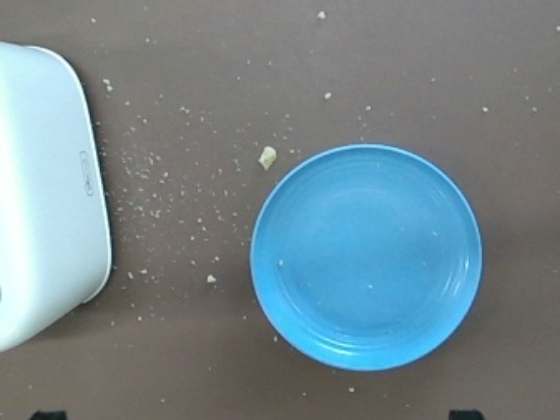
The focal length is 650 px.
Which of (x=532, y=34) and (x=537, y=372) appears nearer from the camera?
(x=532, y=34)

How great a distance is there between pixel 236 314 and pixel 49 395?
196 millimetres

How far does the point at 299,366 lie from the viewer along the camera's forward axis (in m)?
0.596

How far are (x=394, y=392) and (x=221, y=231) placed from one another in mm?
216

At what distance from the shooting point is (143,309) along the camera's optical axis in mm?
599

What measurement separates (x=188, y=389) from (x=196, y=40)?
0.318m

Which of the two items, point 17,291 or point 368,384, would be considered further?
point 368,384

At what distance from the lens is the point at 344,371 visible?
593mm

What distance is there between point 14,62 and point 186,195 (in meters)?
0.186

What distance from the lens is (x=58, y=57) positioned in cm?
55.0

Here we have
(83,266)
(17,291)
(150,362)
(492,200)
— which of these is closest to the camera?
(17,291)

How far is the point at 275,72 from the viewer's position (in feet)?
1.834

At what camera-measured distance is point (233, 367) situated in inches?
23.65

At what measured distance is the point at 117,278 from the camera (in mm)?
596

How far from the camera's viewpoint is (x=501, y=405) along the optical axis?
0.587 metres

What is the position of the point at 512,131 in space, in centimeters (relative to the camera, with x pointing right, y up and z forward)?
(20.3, 6.8, 55.1)

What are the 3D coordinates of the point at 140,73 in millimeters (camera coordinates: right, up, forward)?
(-123, 121, 567)

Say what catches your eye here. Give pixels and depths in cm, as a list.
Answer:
- blue plate [366,256]: 57.0 cm
